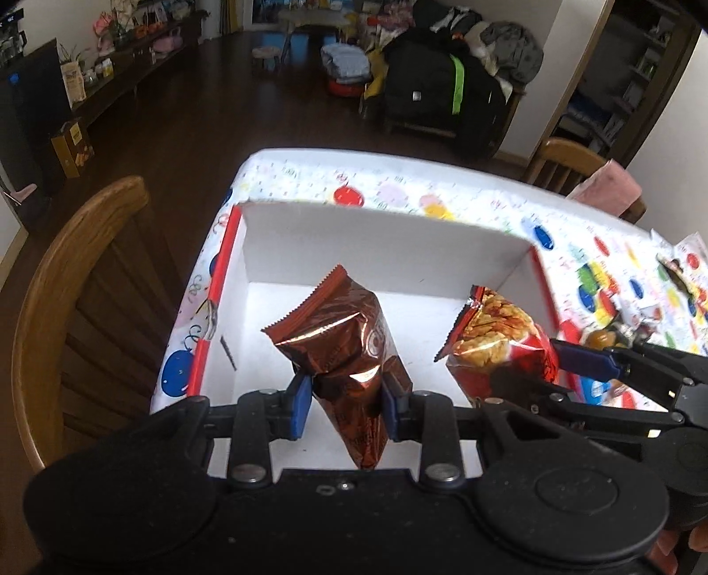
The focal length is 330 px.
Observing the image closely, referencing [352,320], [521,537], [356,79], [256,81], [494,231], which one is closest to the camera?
[521,537]

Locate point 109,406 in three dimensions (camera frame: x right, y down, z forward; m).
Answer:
(-0.349, 0.155, 0.374)

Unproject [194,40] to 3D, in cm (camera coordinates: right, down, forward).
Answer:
(-173.4, -295.8, 254.2)

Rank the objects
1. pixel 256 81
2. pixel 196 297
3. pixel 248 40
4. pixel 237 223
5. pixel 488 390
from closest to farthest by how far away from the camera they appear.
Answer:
1. pixel 488 390
2. pixel 237 223
3. pixel 196 297
4. pixel 256 81
5. pixel 248 40

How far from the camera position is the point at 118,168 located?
1429 millimetres

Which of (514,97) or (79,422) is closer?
(79,422)

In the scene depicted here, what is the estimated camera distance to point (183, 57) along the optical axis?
2463 mm

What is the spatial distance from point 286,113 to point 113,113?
1455 millimetres

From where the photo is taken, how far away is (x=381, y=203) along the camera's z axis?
427 mm

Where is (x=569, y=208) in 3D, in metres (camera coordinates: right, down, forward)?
(0.440, -0.185, 0.526)

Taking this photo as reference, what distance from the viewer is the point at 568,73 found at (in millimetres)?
1341

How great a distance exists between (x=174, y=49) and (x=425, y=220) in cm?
361.2

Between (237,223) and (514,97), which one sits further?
(514,97)

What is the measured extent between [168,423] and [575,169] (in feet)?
3.48

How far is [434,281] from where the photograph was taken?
332 mm

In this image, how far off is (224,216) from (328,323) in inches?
11.62

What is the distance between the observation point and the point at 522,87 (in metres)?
1.48

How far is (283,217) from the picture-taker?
10.36 inches

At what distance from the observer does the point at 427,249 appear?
295 millimetres

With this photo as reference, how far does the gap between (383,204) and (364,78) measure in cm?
211.8

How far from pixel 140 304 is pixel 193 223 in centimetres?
92.7

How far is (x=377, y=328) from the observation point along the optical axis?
14.7 cm

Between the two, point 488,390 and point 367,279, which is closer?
point 488,390
